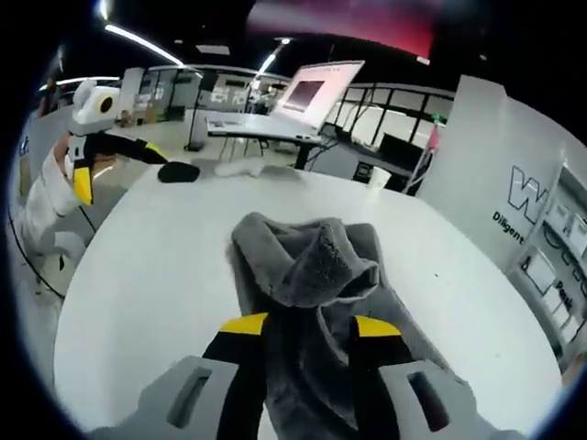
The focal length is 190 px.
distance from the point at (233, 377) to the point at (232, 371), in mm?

3 millimeters

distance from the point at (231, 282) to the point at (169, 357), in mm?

117 millimeters

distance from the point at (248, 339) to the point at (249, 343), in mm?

3 millimeters

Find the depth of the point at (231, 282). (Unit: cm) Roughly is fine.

21 centimeters

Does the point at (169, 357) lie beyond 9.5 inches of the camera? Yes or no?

No

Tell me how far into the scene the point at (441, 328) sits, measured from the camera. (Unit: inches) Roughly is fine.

5 inches

